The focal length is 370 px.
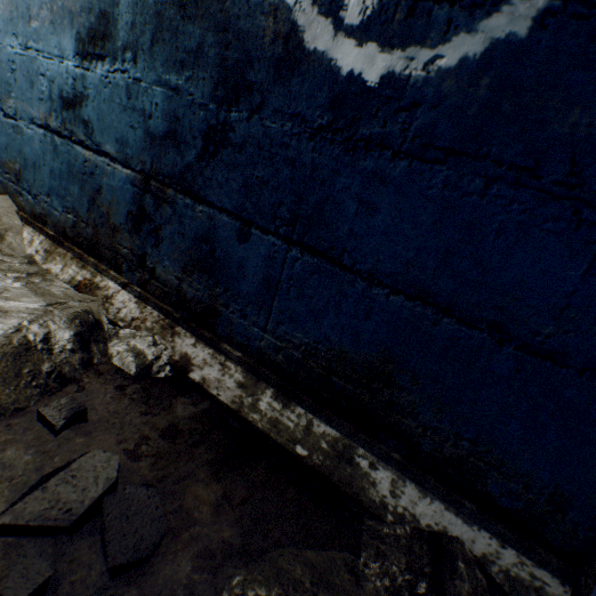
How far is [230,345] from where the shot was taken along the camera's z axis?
1.34 metres

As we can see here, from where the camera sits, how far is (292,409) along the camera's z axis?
1.18 meters

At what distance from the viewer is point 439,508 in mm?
943

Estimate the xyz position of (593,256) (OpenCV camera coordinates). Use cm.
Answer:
(61, -9, 71)

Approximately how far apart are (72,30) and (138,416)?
1.56 meters

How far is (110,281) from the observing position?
165 cm

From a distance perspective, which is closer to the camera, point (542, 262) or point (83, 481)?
point (542, 262)

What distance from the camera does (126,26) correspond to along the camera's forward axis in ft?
4.57

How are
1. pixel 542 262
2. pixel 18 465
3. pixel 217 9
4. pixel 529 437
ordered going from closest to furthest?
pixel 542 262
pixel 529 437
pixel 18 465
pixel 217 9

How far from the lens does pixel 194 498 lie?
37.0 inches

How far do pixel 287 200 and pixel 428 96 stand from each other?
18.3 inches

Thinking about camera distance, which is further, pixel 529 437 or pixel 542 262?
pixel 529 437

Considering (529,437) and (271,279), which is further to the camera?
(271,279)

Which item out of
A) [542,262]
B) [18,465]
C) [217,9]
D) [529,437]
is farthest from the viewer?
[217,9]

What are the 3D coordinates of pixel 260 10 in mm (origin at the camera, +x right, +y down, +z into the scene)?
(-102, -819, 1071)

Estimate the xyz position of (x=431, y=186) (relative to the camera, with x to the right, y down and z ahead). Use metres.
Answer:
(0.33, -0.27, 0.87)

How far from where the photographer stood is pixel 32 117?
1.85 m

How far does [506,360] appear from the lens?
830 millimetres

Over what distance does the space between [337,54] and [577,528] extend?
1302 millimetres

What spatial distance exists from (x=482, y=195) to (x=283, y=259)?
586 millimetres

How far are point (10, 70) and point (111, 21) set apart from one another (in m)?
0.83

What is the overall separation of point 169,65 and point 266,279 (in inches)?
32.0

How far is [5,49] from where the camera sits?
74.4 inches
